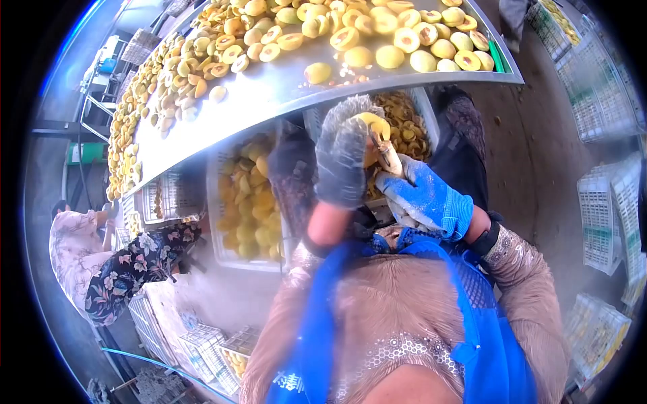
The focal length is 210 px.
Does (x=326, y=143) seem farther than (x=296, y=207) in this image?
No

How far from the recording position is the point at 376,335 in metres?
0.18

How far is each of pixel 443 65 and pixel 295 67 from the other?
36.5cm

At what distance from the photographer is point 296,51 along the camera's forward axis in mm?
441

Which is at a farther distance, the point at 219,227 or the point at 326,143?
the point at 219,227

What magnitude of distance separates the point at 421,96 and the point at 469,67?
21.4 cm

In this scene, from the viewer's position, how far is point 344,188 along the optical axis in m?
0.22

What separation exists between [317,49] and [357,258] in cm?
51.3

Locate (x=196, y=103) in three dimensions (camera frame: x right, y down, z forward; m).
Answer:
(-0.496, -0.352, 0.513)

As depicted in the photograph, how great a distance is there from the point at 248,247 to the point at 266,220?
0.554 ft

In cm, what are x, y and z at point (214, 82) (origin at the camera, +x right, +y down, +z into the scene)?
(-42.6, -41.5, 50.5)

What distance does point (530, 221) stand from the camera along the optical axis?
60.7cm

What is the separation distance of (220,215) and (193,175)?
25.06 inches

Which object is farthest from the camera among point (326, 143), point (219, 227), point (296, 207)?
point (219, 227)

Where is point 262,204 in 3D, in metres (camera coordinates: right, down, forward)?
(-0.257, -0.005, 0.638)

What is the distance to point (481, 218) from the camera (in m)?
0.22

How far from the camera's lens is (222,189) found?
0.72 metres

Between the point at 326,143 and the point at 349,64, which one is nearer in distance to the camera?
the point at 326,143

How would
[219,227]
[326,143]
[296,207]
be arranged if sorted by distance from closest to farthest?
[326,143] → [296,207] → [219,227]

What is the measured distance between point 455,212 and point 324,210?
0.534 ft

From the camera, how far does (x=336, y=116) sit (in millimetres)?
209

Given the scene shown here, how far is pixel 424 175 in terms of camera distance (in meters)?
0.22

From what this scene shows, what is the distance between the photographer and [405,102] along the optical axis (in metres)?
0.59
